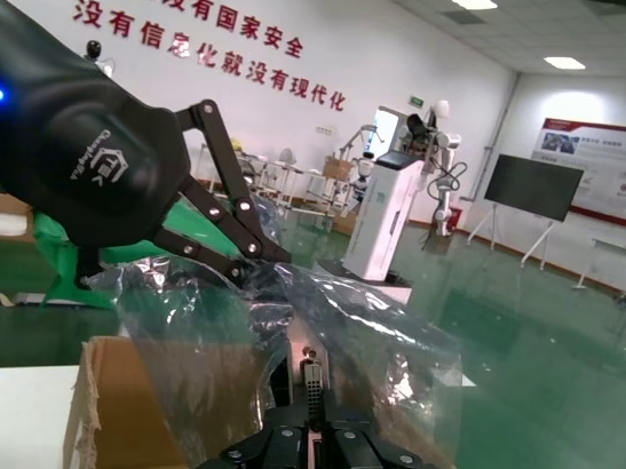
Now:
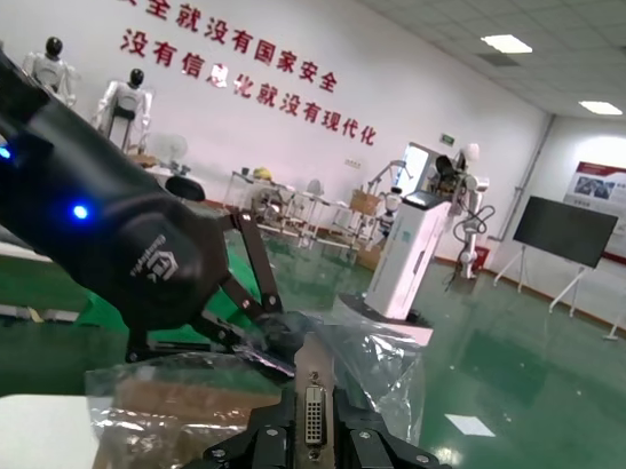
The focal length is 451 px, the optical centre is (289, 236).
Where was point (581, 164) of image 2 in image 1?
[547, 120]
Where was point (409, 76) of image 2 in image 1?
[375, 38]
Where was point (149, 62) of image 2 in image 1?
[105, 33]
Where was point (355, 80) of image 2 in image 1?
[321, 45]
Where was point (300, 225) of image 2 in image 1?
[274, 196]
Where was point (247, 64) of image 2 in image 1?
[210, 32]
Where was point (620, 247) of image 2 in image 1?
[586, 200]
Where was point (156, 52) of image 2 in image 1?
[112, 21]
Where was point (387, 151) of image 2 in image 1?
[357, 116]
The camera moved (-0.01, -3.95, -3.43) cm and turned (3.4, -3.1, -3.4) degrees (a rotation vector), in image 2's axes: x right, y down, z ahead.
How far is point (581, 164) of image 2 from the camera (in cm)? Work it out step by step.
Match in image 1: (547, 120)
Lens distortion: small
Without the rotation = (547, 120) rotated by (-3.4, 3.1, 3.4) degrees = (583, 161)
Parallax in y = 161 - 164 = -3 px, too small to triangulate
Depth: about 662.0 cm
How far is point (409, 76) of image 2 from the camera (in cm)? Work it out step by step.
Match in image 1: (375, 38)
Lens distortion: small
Without the rotation = (375, 38) rotated by (-3.4, 3.1, 3.4) degrees = (409, 73)
Parallax in y = 73 - 76 = -3 px, too small to triangulate
Depth: about 641.2 cm
